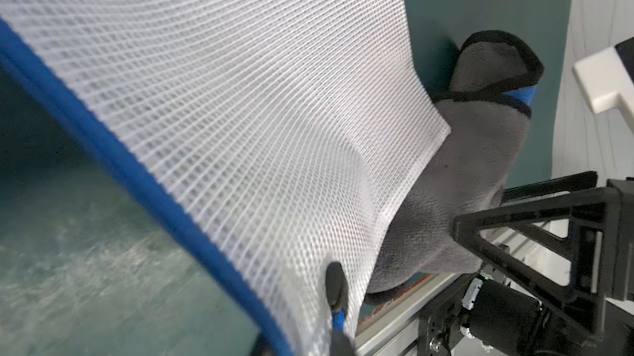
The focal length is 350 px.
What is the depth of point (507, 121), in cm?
24.4
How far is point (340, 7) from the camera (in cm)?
19.1
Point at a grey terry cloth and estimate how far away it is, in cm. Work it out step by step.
Pixel: (460, 184)
Opposite edges: (425, 272), (510, 34)
Size in the image = √((510 − 425)² + (272 − 34)²) = 253 px
Physical size ≈ 18.2 cm
Distance from the camera = focal length × physical size ÷ size in the image = 350 × 18.2 ÷ 253 = 25.2 cm
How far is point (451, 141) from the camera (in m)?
0.243
